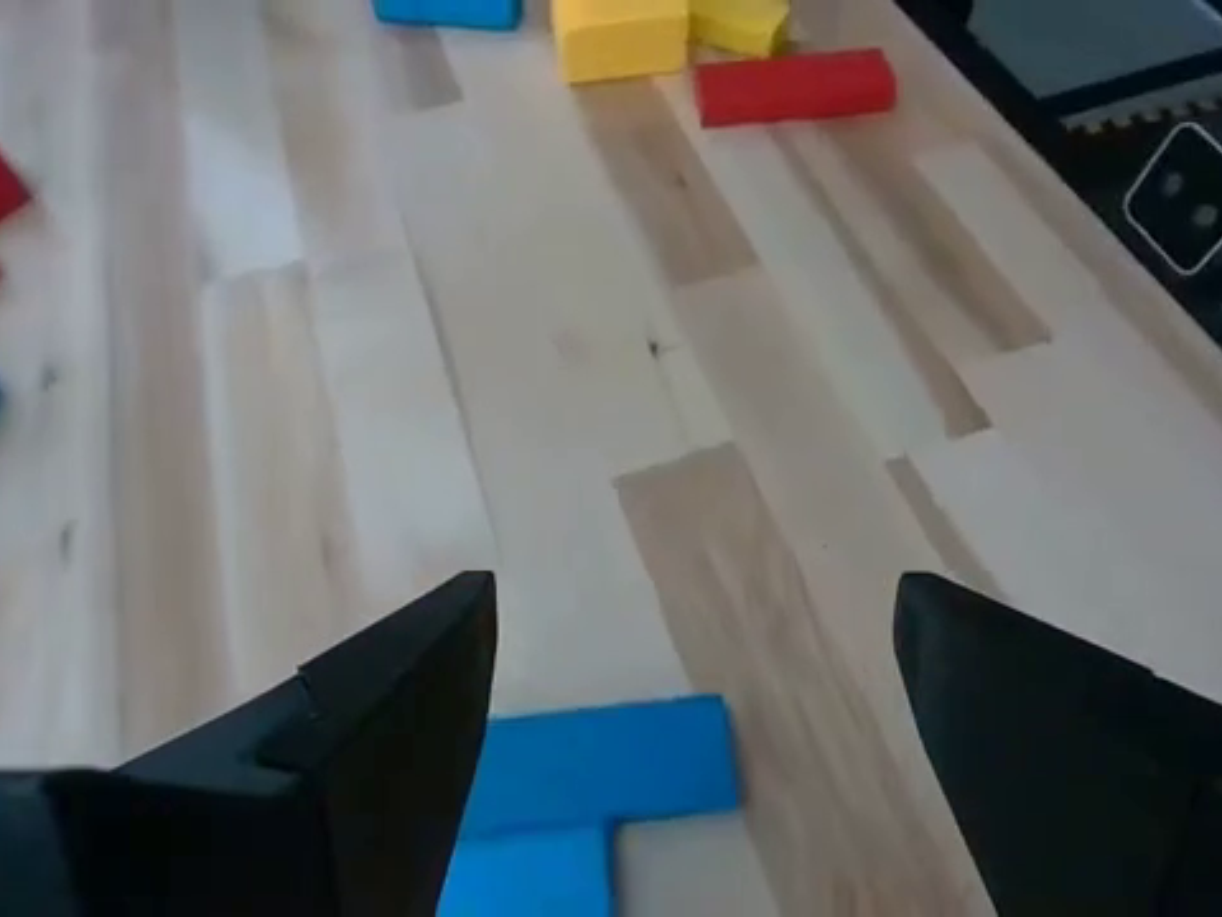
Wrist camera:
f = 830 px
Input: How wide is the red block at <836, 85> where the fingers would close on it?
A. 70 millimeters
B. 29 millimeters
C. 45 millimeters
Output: B. 29 millimeters
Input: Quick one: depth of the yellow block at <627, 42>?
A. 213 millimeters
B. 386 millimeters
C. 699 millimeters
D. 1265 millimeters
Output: B. 386 millimeters
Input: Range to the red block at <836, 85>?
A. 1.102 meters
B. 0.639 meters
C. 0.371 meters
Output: C. 0.371 meters
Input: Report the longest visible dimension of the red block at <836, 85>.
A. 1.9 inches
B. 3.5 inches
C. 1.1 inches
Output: B. 3.5 inches
